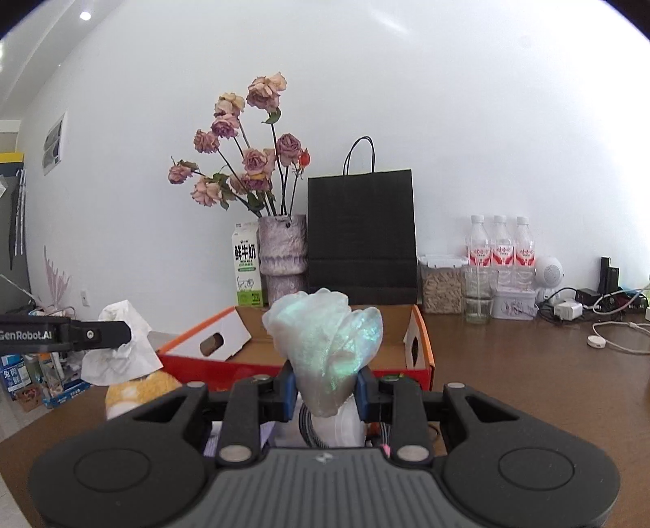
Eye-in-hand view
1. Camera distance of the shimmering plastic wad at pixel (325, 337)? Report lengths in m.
0.120
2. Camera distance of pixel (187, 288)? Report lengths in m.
1.002
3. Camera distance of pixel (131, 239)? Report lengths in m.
1.051
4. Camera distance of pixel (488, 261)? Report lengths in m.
0.645
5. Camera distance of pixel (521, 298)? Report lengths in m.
0.563
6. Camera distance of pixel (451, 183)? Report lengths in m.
0.681
